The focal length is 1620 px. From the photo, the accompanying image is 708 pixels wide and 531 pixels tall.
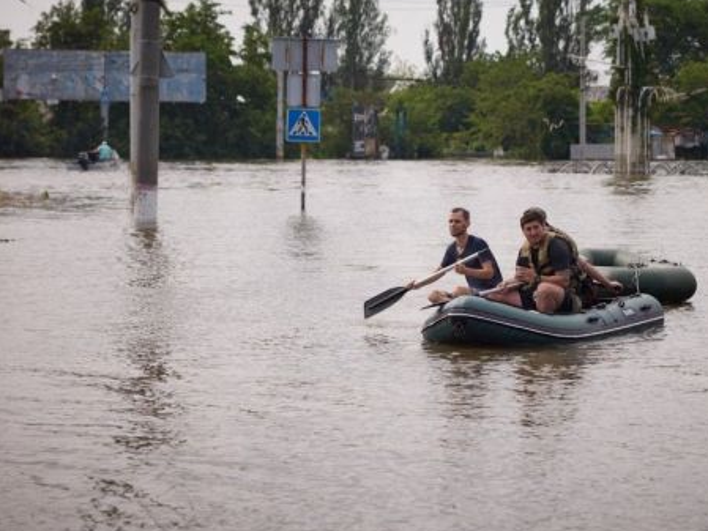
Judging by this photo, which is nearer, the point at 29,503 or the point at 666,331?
the point at 29,503

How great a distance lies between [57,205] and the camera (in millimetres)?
39065

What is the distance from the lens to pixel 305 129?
3185cm

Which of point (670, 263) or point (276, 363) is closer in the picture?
point (276, 363)

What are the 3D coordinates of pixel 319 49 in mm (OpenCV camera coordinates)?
(-701, -4366, 32823)

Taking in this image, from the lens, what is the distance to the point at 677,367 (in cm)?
1279

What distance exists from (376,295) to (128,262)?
645 centimetres

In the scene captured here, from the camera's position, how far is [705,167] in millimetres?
78504

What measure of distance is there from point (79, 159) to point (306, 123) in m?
39.8

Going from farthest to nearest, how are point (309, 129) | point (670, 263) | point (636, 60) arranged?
point (636, 60) → point (309, 129) → point (670, 263)

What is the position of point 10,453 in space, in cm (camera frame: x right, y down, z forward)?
(-192, 105, 915)

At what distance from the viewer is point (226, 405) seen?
428 inches

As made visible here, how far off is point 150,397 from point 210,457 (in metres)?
2.23

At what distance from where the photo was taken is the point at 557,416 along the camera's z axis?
10388 millimetres

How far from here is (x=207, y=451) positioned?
921cm

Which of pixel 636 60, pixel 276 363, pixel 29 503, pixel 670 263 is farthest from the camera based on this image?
pixel 636 60

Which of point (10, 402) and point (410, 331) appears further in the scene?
point (410, 331)

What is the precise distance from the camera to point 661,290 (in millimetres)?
17624

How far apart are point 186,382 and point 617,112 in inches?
2596

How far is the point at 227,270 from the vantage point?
21.9 meters

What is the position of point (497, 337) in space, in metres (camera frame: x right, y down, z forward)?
(1.21, 0.61, 13.73)

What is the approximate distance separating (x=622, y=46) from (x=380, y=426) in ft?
221

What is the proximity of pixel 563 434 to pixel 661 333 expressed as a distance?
5.61m
